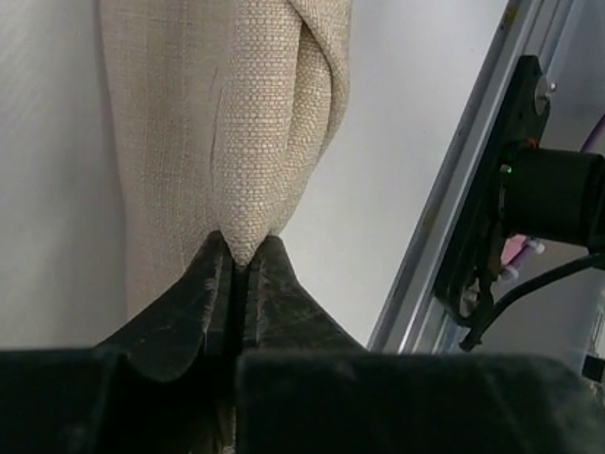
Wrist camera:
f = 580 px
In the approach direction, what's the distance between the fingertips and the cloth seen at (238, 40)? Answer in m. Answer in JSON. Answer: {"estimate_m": 0.020}
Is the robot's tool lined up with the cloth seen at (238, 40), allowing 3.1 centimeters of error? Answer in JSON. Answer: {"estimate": false}
